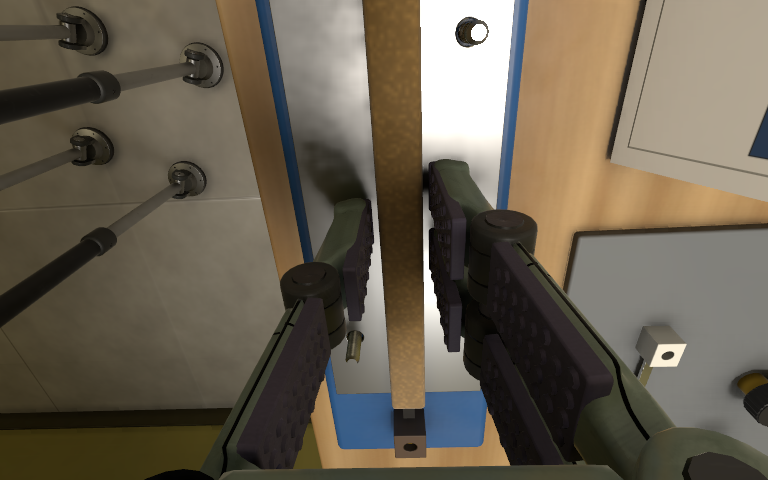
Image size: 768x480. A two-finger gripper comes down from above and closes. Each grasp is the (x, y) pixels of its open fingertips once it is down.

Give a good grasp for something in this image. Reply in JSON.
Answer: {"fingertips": [[622, 340], [687, 340]]}

